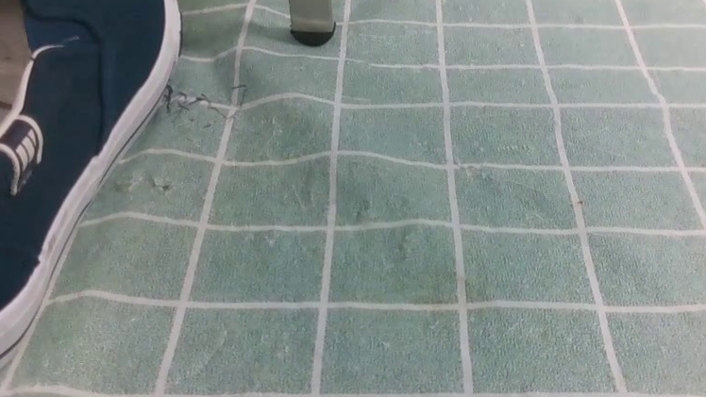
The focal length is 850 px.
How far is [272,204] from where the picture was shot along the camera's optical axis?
36.8 centimetres

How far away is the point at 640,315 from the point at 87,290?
0.208m

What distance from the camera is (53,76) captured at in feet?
1.037

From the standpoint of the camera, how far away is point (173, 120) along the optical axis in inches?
16.61

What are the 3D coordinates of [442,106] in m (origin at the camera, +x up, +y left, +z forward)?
(0.045, -0.044, 0.422)

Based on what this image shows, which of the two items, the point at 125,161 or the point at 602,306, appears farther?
the point at 125,161

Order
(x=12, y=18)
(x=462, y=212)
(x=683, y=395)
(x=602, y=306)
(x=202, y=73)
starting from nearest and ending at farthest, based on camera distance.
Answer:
1. (x=683, y=395)
2. (x=602, y=306)
3. (x=462, y=212)
4. (x=12, y=18)
5. (x=202, y=73)

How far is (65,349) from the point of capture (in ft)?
1.012

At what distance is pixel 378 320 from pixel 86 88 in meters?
0.140

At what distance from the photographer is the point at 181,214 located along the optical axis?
0.365m

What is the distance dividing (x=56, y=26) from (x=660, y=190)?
250 millimetres

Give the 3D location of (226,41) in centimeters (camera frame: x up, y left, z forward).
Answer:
(8.5, 6.9, 48.1)

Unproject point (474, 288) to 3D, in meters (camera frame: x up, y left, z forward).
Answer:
(-0.034, -0.046, 0.322)

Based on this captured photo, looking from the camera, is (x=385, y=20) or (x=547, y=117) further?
(x=385, y=20)

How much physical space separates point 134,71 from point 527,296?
7.35 inches

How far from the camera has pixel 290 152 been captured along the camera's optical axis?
15.62 inches

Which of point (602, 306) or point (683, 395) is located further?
point (602, 306)

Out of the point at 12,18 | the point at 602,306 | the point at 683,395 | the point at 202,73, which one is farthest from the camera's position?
the point at 202,73

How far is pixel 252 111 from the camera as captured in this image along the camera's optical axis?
0.424 metres

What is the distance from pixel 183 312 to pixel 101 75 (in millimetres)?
98

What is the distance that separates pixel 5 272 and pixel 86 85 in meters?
0.082

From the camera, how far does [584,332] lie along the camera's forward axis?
0.302 m

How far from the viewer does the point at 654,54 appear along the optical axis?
1.491 feet
